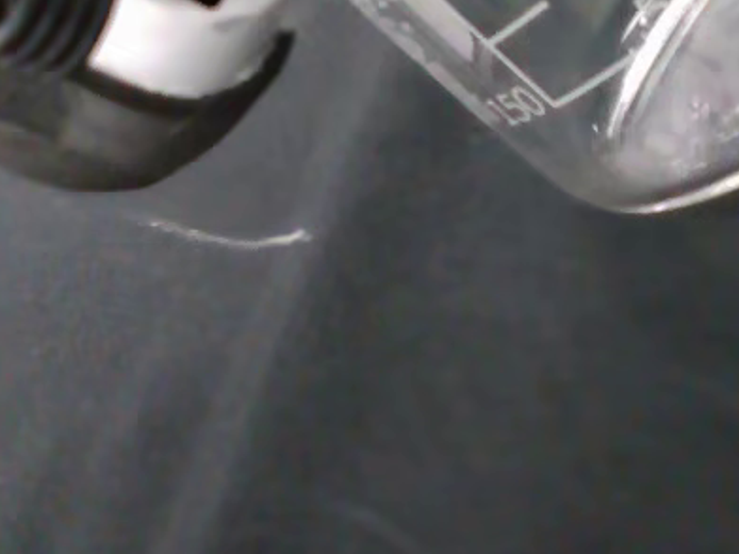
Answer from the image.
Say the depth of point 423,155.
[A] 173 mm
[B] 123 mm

[A] 173 mm

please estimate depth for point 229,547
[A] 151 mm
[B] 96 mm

[A] 151 mm

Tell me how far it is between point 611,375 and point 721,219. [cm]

2.1 cm

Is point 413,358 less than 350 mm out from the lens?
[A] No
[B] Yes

[B] Yes

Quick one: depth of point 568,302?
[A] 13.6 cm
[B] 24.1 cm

[A] 13.6 cm

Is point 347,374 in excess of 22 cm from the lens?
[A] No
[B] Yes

[A] No

